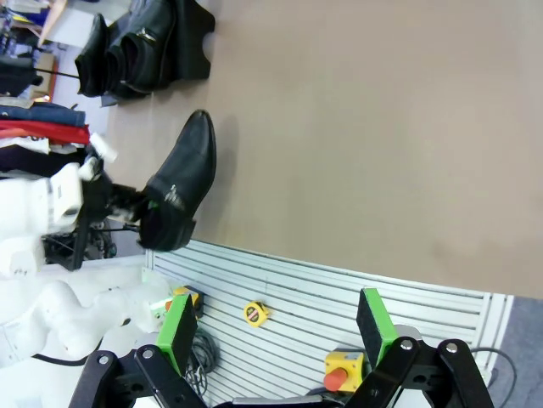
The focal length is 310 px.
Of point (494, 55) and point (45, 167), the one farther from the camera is point (45, 167).
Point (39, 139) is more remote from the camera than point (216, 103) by 70.5 centimetres.
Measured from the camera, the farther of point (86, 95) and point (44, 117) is point (44, 117).
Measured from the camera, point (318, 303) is 63.7 centimetres away.
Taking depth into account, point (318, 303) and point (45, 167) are 160.8 centimetres apart.
